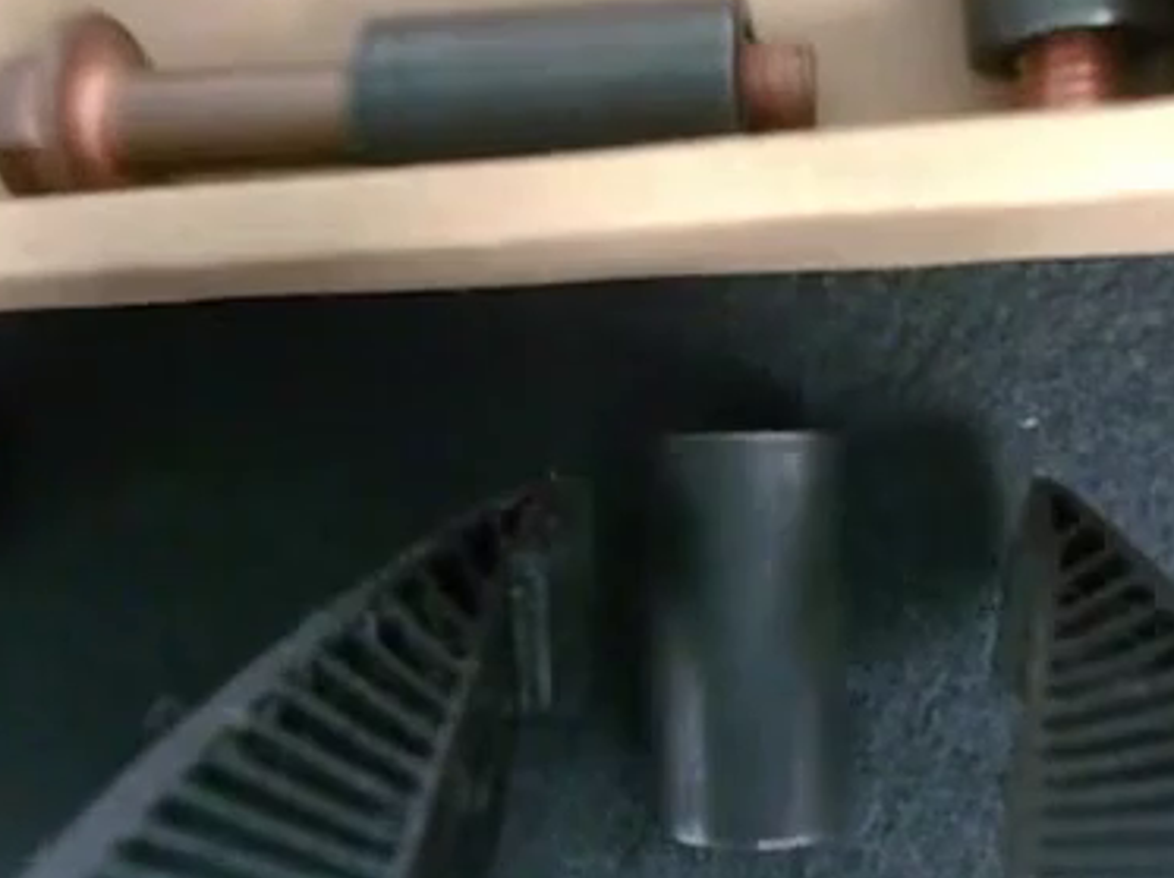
Looking at the sleeve, how wide is it? Give it in cm. The sleeve: about 1.8 centimeters.
Compare the depth of the sleeve and the cardboard box; which is closer to the camera? The nearer one is the cardboard box.
wondering how long the sleeve is
Give it in cm. It comes to about 3.8 centimeters.
